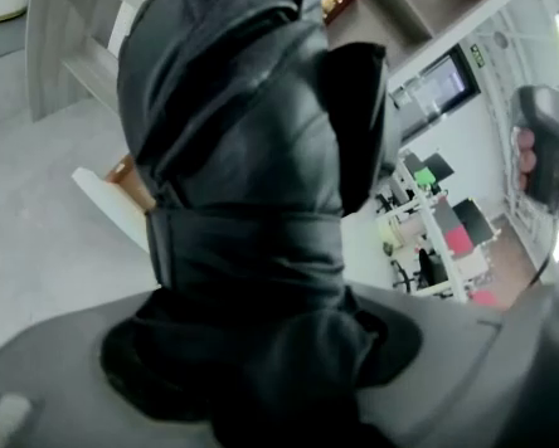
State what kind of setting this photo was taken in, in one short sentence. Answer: It was taken indoors, in a room that looks like an office or lab.
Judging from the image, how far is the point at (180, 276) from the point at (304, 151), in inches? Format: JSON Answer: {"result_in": 3.0}
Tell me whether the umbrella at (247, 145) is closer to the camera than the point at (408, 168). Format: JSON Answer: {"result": true}
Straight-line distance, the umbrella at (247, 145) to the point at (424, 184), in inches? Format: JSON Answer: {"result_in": 146.1}
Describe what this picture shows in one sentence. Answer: A black, shiny, folded item with a band around it fills the middle of a tilted close-up view, with shelving on the left and a room with white desks and chairs in the background on the right.
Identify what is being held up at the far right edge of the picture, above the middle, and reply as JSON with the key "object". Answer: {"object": "dark handheld device gripped by a person's fingers"}
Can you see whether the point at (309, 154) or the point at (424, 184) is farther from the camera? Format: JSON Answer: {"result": "point at (424, 184)"}
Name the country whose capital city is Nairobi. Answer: Kenya
